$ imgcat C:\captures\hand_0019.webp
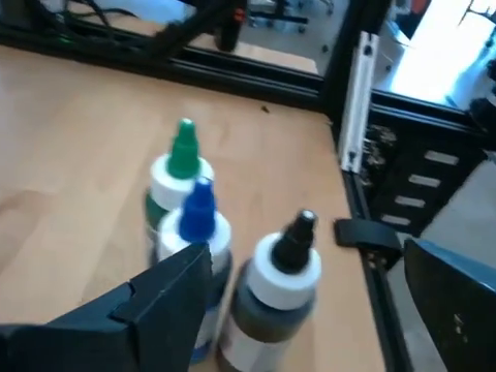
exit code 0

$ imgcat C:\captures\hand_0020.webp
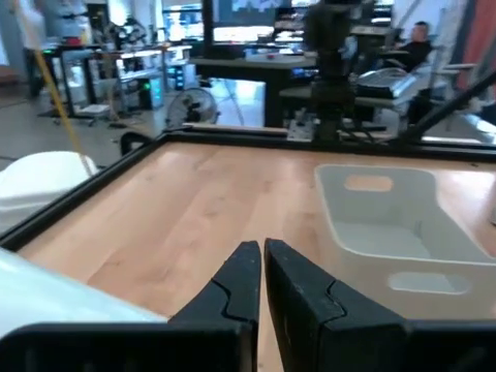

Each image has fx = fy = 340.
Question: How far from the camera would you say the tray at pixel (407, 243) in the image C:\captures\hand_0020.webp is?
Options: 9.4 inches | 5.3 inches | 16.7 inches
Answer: 16.7 inches

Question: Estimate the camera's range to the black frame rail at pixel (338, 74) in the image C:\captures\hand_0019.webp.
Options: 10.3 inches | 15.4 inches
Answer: 15.4 inches

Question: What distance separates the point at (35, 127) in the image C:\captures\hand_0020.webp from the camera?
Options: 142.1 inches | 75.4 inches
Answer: 142.1 inches

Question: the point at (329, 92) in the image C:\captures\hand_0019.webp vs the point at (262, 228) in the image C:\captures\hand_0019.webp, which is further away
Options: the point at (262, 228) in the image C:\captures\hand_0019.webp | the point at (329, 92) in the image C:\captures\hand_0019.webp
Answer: the point at (329, 92) in the image C:\captures\hand_0019.webp

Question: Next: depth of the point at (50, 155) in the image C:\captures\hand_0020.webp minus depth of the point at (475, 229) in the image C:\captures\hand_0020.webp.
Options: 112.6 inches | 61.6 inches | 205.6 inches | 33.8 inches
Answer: 33.8 inches

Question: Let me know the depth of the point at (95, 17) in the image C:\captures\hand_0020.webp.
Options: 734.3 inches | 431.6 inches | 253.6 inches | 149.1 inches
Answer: 149.1 inches

